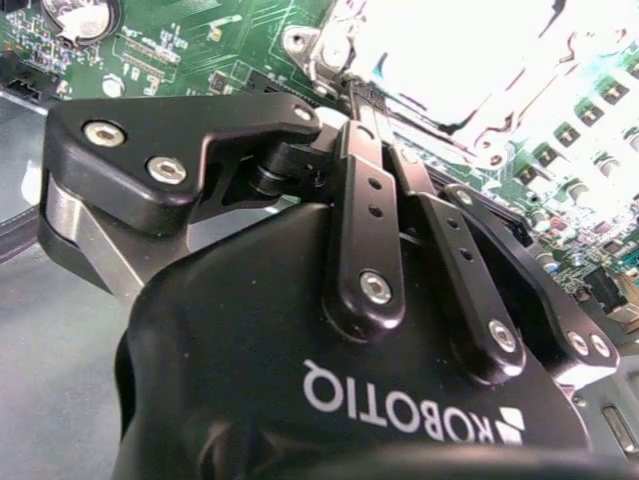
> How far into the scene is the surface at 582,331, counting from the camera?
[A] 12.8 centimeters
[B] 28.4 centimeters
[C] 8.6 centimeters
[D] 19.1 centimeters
[C] 8.6 centimeters
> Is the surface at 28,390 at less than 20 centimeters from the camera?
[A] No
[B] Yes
[B] Yes
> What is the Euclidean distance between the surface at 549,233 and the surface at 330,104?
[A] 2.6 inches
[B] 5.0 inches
[B] 5.0 inches
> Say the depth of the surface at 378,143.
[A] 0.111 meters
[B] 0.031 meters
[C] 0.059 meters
[A] 0.111 meters
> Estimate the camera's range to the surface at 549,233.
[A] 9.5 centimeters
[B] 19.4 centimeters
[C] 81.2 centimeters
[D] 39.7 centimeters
[B] 19.4 centimeters
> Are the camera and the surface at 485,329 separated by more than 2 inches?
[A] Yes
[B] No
[A] Yes
